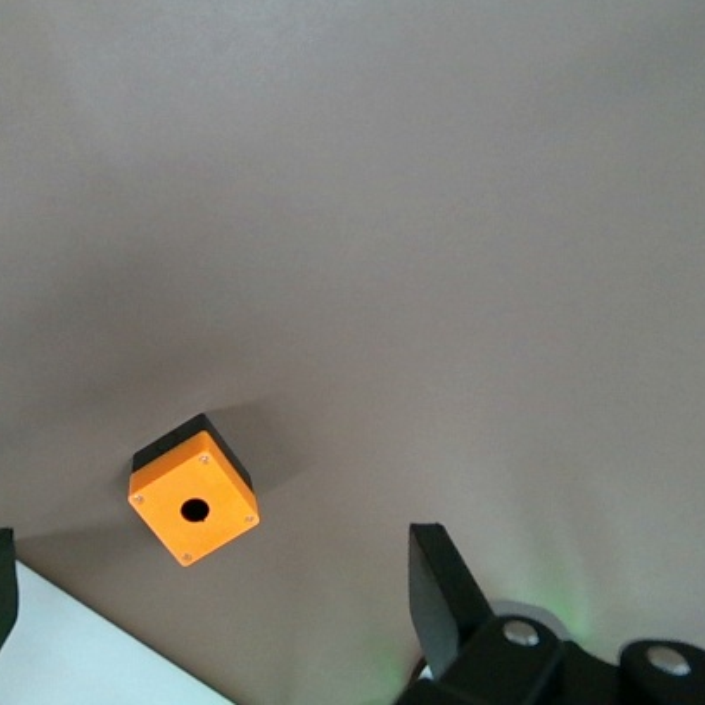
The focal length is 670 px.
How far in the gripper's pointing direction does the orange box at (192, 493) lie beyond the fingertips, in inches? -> Roughly 12.7 in
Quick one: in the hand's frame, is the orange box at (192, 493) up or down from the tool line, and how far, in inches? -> Down: 5.0 in
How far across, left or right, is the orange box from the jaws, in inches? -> Left: 1.3 in
